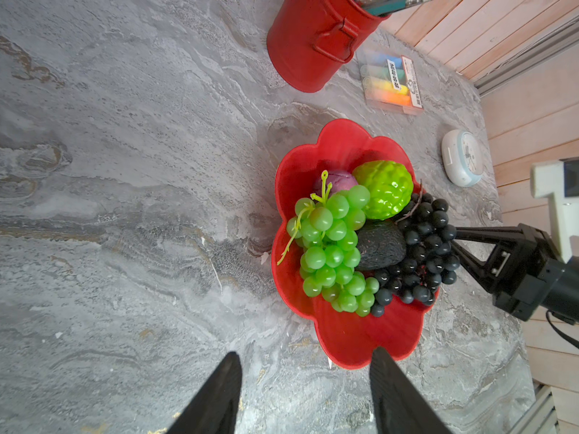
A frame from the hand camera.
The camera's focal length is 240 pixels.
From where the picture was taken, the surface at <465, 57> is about 56.2 cm away.
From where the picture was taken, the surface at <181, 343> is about 20.9 cm away.
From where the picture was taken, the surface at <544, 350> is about 53.8 cm away.
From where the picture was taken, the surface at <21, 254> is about 17.8 cm away.
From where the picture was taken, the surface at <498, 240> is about 24.8 cm away.
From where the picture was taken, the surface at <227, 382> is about 7.7 cm away.
